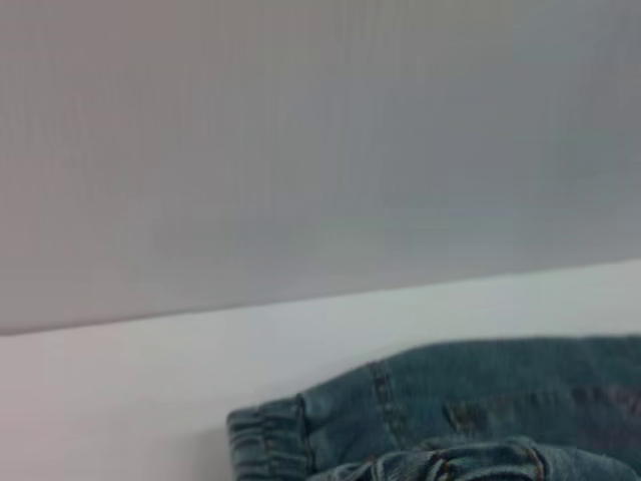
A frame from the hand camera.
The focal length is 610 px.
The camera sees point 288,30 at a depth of 11.4 in.
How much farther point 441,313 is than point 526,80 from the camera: 2.8 in.
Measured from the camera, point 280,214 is 14.1 in away.
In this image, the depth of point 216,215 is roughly 13.7 in.
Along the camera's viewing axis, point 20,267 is 13.5 in out.
